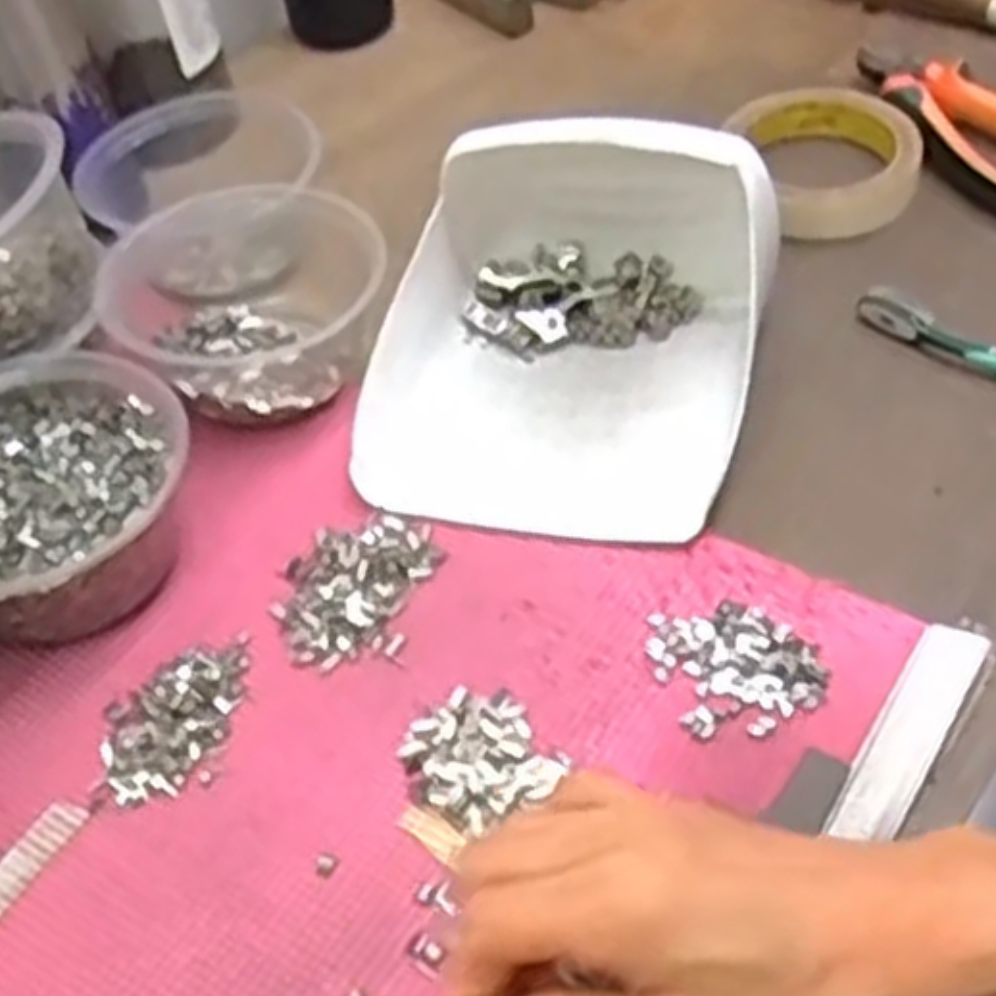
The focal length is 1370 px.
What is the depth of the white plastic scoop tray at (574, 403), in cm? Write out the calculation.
Edges: (379, 328), (760, 328)
Real size: about 15.5 cm
Size in the image = 760 - 379 = 381 px
Depth = focal length * real size / size in the image = 1370 * 15.5 / 381 = 55.7 cm
